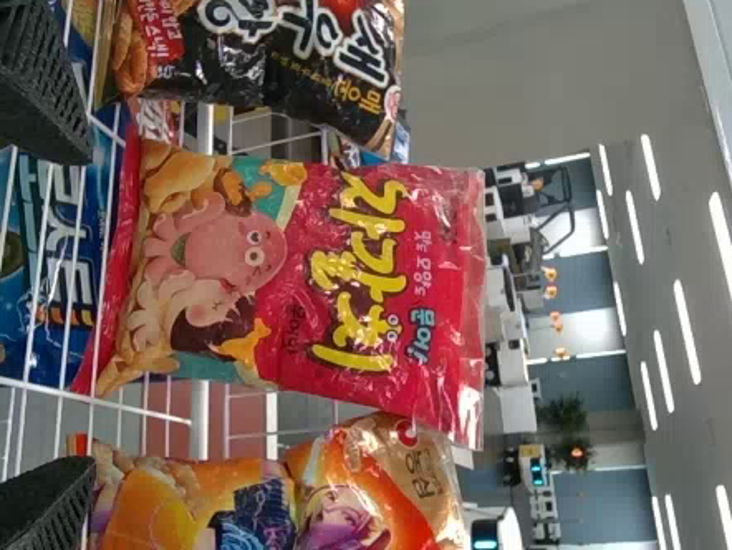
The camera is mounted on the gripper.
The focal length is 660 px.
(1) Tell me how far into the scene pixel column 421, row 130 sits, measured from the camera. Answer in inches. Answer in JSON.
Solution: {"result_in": 86.9}
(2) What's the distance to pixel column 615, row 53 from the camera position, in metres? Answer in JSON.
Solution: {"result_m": 1.960}
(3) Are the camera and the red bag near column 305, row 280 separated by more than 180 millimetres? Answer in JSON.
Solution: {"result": true}
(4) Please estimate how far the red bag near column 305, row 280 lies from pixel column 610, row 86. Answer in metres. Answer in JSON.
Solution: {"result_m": 1.989}
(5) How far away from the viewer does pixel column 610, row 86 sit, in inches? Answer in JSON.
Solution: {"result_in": 81.8}
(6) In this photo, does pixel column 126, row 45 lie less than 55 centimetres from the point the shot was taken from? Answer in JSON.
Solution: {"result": true}
